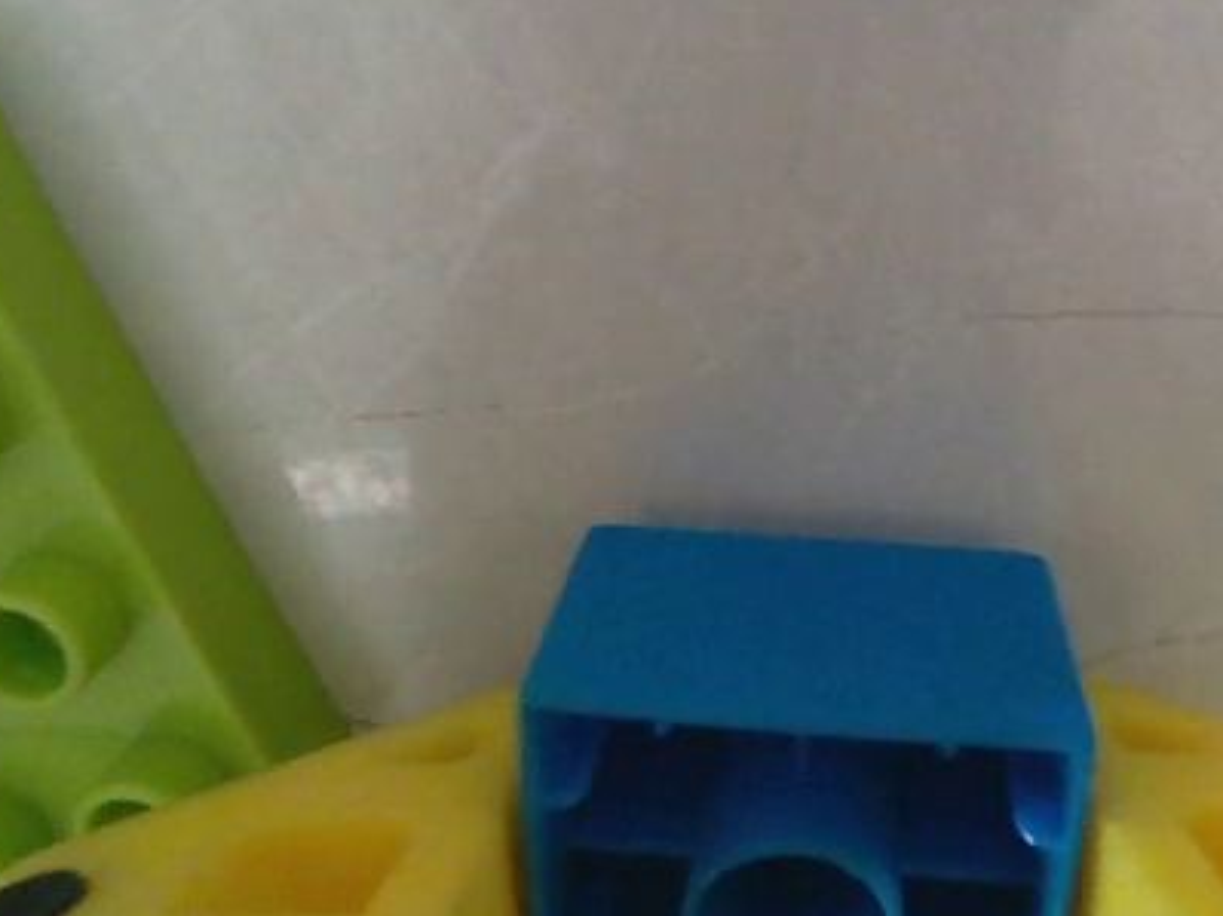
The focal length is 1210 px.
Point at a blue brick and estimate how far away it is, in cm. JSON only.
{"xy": [810, 749], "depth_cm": 7.2}
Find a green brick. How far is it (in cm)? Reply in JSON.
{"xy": [47, 641], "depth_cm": 8.4}
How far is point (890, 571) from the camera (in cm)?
8.1
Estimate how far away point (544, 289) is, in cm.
8.3
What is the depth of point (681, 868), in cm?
7.7
